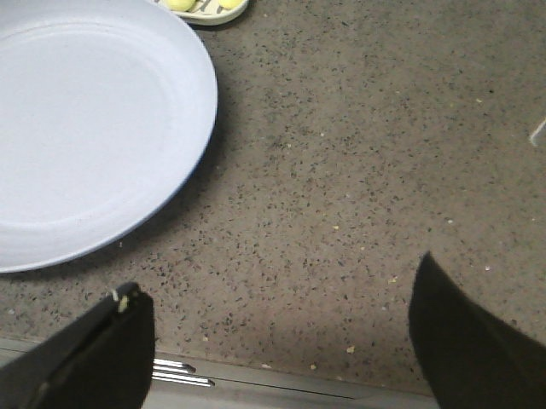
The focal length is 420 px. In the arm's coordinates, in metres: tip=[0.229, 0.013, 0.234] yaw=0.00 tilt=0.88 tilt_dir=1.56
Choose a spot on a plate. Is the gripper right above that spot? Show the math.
Plate: pixel (108, 95)
Spot straight below the gripper: (280, 372)
Offset right in the image ≈ -0.121 m
Offset up in the image ≈ 0.189 m
Image right, in the arm's axes = (cos(yaw), sin(yaw)) = (cos(0.00), sin(0.00)) = (1.000, 0.000)
Image up, in the arm's axes = (-sin(yaw), cos(yaw)) = (0.000, 1.000)
Move = offset right × image right + offset up × image up = -0.121 × (1.000, 0.000) + 0.189 × (0.000, 1.000) = (-0.121, 0.189) m
Target = tip + move = (0.229, 0.013) + (-0.121, 0.189) = (0.108, 0.202) m
Length of the move = √((-0.121)² + 0.189²) = 0.224 m
Lined up (within 0.02 m)? 0.224 ≥ 0.02, so no
